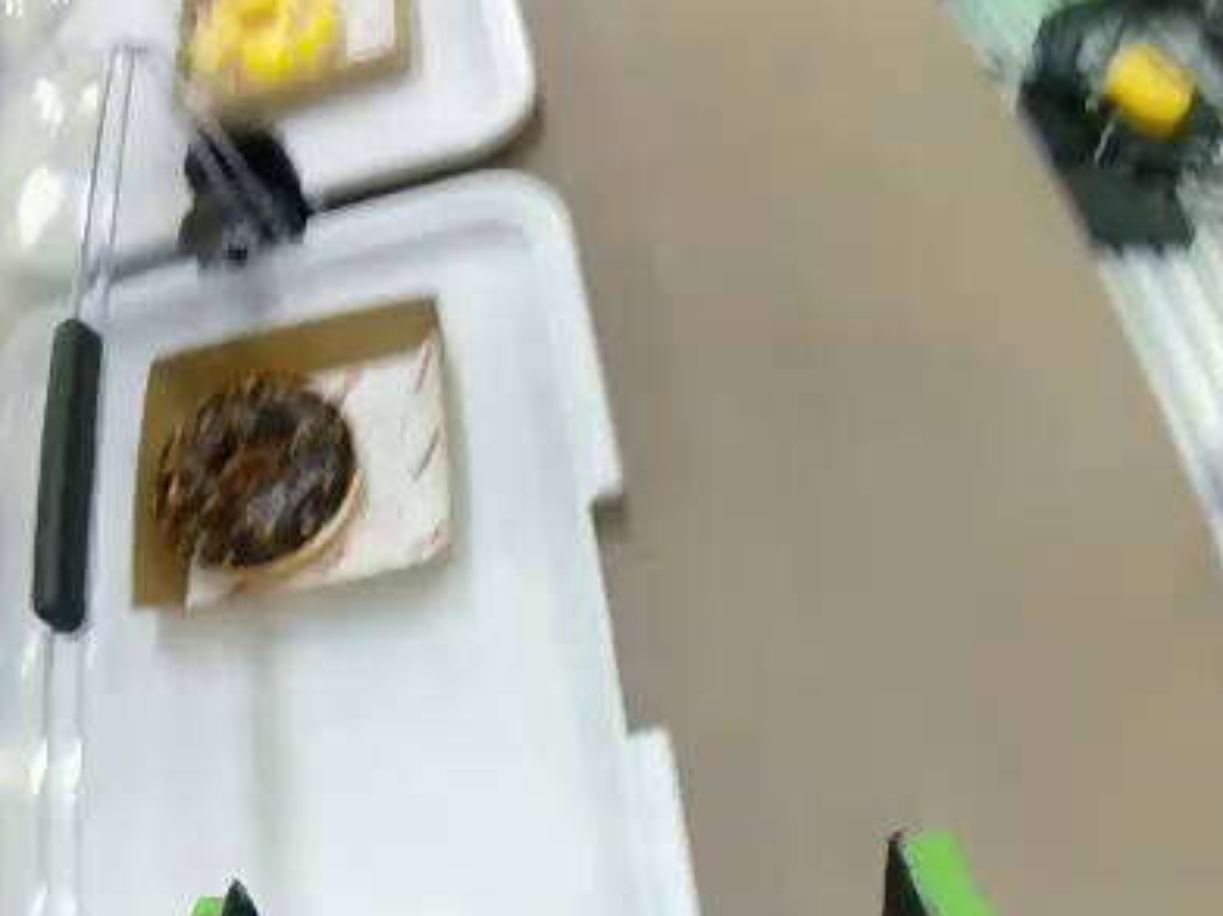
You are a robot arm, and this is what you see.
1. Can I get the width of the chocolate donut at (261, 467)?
9.0cm
